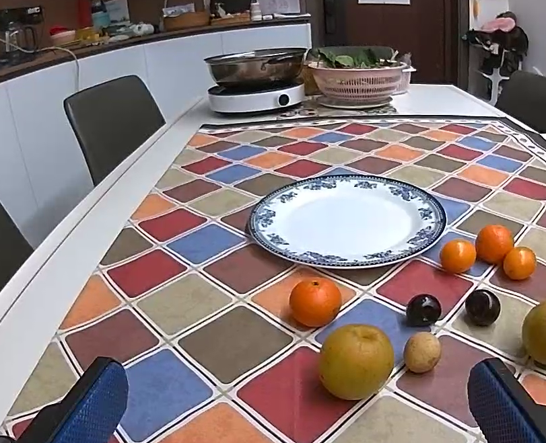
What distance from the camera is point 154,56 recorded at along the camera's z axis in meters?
2.024

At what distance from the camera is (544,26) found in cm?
164.5

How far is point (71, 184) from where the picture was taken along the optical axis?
1.338 meters

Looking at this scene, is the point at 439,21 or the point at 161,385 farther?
the point at 439,21

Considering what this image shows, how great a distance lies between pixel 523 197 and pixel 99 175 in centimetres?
86.3

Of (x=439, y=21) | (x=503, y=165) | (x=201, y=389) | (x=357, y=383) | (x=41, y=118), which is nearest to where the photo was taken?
(x=357, y=383)

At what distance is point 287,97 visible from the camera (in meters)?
0.948

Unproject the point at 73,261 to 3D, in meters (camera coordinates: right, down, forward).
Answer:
(-0.234, 0.044, 0.444)

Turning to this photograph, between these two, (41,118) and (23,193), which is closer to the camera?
(23,193)

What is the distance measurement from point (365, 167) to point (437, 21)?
2220mm

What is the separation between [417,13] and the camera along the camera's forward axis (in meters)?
2.247

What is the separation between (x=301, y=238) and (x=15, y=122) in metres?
1.047

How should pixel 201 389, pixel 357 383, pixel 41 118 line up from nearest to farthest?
pixel 357 383, pixel 201 389, pixel 41 118

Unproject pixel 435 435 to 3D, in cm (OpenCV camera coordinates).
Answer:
(9.7, 12.9, 21.2)

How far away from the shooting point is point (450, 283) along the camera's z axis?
0.342m

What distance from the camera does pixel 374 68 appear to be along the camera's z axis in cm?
86.7

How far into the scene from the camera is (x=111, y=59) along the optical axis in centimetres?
164.5

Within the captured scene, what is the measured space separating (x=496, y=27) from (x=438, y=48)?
0.472m

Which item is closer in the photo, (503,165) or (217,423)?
(217,423)

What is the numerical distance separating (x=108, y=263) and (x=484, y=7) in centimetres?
252.8

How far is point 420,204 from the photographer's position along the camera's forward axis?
0.461 metres

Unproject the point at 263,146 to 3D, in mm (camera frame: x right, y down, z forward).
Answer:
(-18, -136, 746)

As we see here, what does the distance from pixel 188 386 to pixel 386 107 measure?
2.851 feet
